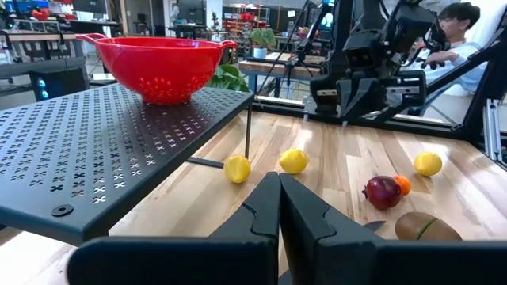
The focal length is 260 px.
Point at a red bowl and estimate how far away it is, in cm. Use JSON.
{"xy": [162, 66], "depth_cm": 27.0}
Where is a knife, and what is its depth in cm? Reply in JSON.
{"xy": [377, 224], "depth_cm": 34.6}
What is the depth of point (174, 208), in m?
0.341
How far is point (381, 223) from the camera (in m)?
0.350
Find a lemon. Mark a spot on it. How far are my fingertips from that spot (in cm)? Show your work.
Where the fingertips would meet: pixel (279, 189), depth ≈ 11.0 cm
Lemon: pixel (295, 159), depth ≈ 45.1 cm
Forward = object depth - fingertip depth = 45.1 - 11.0 = 34.1 cm
Right of the fingertips ≈ 6.0 cm
Down from the fingertips ≈ 0.7 cm
Distance = sqrt(forward^2 + right^2 + down^2) = sqrt(34.1^2 + 6.0^2 + 0.7^2) = 34.6 cm
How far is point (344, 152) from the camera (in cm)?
55.2
